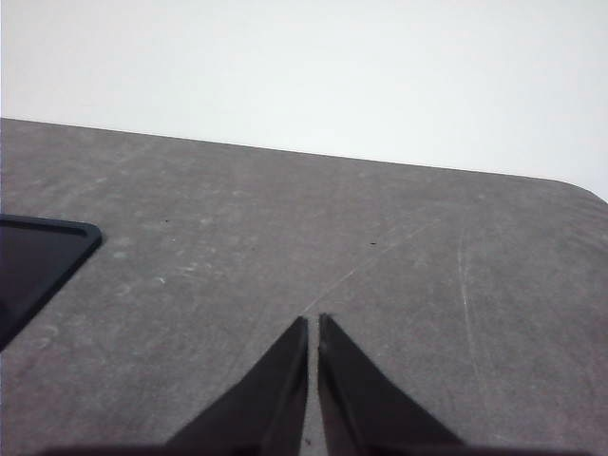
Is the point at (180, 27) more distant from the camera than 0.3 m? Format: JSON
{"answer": true}
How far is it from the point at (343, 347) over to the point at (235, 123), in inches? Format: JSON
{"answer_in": 25.4}
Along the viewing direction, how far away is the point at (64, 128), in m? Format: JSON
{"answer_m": 0.696}
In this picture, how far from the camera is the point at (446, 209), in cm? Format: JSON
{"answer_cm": 57.8}
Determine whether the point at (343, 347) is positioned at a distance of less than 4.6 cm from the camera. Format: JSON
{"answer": false}
